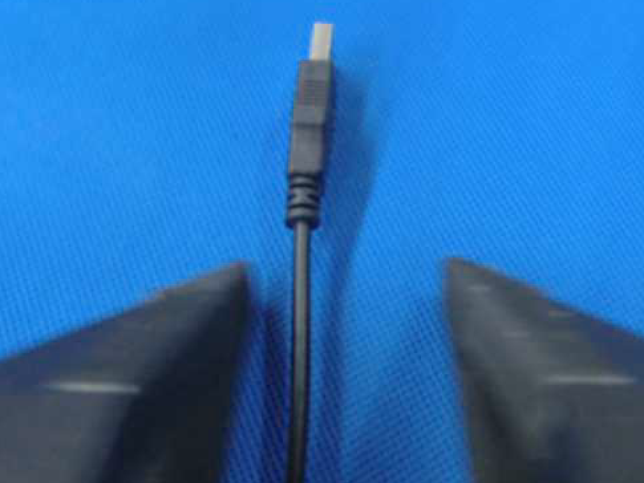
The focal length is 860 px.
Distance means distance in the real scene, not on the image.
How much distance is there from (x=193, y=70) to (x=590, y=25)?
0.087 meters

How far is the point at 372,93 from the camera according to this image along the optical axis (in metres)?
0.183

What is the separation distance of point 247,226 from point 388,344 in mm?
36

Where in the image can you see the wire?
[300,317]

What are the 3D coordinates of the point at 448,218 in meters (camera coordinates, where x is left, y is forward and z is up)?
(-0.025, 0.171, 0.005)

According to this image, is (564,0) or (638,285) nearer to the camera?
(638,285)

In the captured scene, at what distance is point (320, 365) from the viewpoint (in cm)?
16.1

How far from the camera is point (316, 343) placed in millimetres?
164

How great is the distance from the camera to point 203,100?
0.183 metres

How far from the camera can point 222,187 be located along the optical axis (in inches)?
6.85

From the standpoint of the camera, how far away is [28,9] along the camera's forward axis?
0.197 m

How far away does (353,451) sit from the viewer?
0.150 m

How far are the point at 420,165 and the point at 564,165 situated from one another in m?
0.029

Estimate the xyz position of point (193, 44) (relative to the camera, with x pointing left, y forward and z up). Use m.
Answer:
(0.028, 0.190, 0.043)

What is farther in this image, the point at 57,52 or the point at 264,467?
the point at 57,52

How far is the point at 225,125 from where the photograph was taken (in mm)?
180

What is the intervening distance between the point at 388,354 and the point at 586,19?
0.089 m
